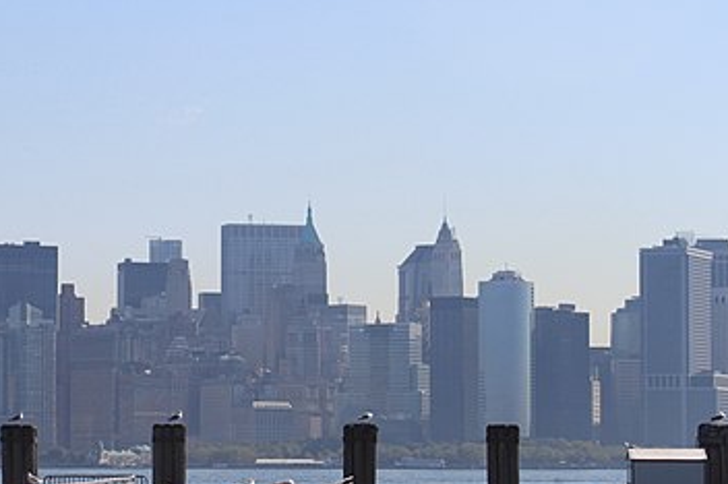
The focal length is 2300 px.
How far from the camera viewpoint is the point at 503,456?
214 ft

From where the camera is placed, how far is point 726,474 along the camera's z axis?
65139mm

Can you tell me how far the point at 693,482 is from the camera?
72.5m

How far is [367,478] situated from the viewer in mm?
63804

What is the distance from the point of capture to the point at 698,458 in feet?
242

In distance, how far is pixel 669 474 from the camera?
7279cm
